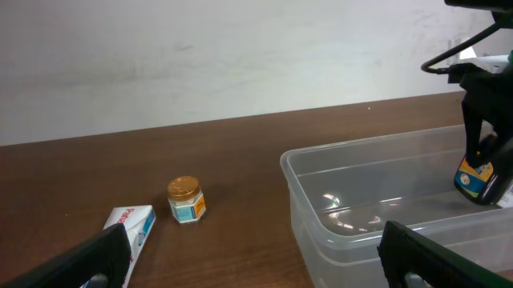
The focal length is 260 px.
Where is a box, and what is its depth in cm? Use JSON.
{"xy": [364, 182], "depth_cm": 32.2}
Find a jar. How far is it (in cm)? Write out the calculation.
Position in the image: (186, 199)
Opposite edges: (180, 178), (192, 221)
Apparent size = √((192 - 180)² + (221 - 178)²) = 45 px
Real size ≈ 5.7 cm
Distance = focal length × real size / apparent size = 260 × 5.7 / 45 = 32.9 cm
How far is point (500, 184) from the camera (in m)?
0.278
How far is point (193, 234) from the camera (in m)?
0.319
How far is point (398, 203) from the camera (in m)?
0.339
